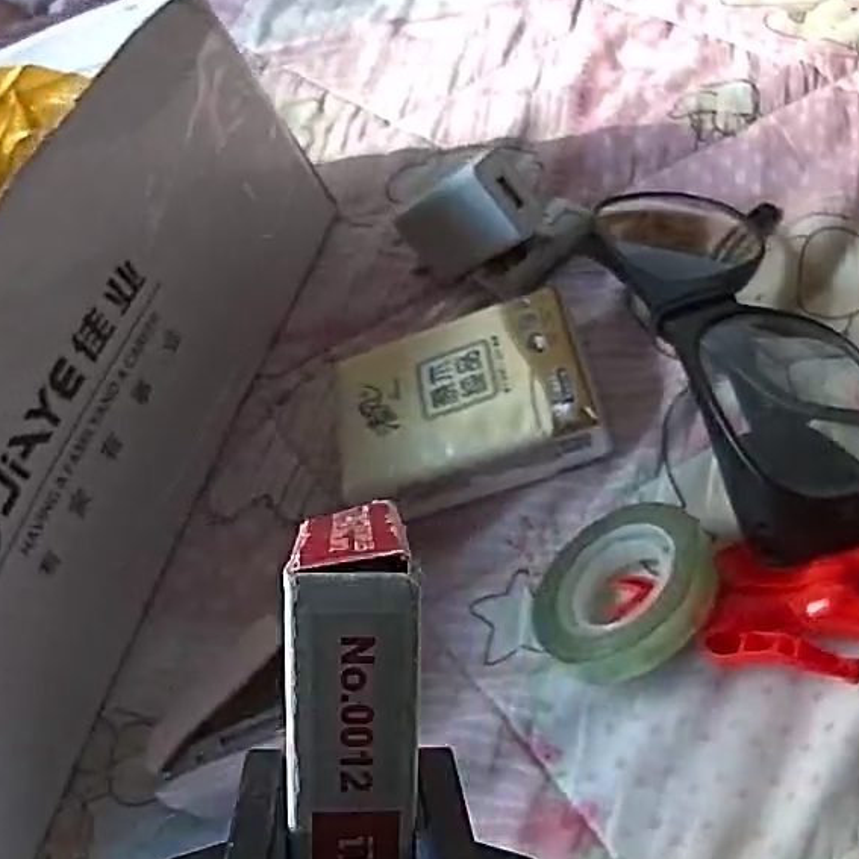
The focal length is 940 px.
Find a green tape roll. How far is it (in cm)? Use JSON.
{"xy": [655, 540], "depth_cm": 22.2}
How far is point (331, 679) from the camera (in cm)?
10.0
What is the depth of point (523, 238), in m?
0.291
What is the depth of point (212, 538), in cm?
31.1
